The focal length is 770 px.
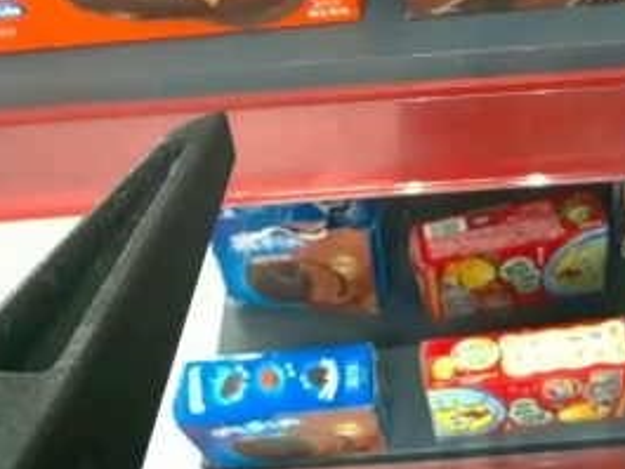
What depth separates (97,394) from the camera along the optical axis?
0.091 meters

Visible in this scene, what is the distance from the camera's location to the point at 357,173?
268 millimetres

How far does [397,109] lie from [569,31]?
0.206ft

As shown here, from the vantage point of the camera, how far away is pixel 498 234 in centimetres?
56.8

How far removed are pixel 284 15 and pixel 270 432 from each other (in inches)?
14.20

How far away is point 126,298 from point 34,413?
0.061 ft

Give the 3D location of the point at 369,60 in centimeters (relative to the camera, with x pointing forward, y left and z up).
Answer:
(24.9, -1.9, 5.7)

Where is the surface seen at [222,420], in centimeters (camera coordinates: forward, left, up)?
(54.8, 5.6, -12.5)

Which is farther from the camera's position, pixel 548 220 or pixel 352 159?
pixel 548 220

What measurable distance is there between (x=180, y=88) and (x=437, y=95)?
0.084m

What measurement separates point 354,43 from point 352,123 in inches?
1.05

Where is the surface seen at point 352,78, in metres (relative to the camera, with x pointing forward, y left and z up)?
(0.252, -0.014, 0.051)

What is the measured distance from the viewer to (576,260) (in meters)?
0.578

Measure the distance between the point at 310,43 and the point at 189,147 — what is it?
0.151 metres

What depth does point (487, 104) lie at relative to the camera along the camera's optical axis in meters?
0.246

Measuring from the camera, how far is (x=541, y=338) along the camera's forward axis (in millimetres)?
526

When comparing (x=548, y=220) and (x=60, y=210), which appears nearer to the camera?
(x=60, y=210)

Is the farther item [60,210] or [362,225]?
[362,225]

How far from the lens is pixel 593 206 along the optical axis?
54.3cm

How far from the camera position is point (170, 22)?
0.269 m

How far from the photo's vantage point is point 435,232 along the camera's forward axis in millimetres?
577
